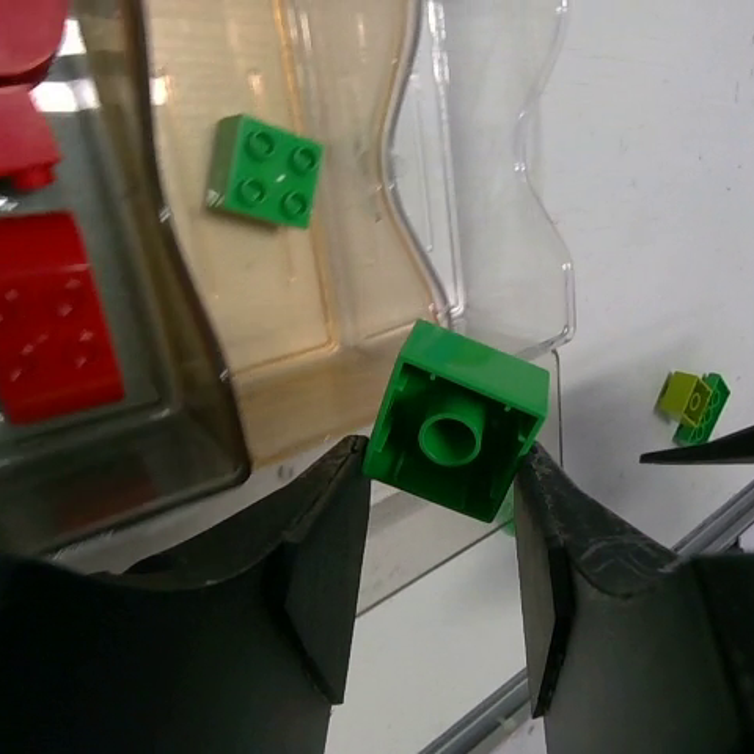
Query: Suppose a robot drags the red lego located at [41, 330] a little to the left. Relative to the image, is that toward the centre or away from the centre? Answer in JSON.
Result: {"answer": "away from the centre"}
Query: If a sheet were pulled sideways across the picture so it covered the small green brick located at [264, 165] before the red lego located at [41, 330], which side would it come from, right or left? Answer in JSON.
Result: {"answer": "right"}
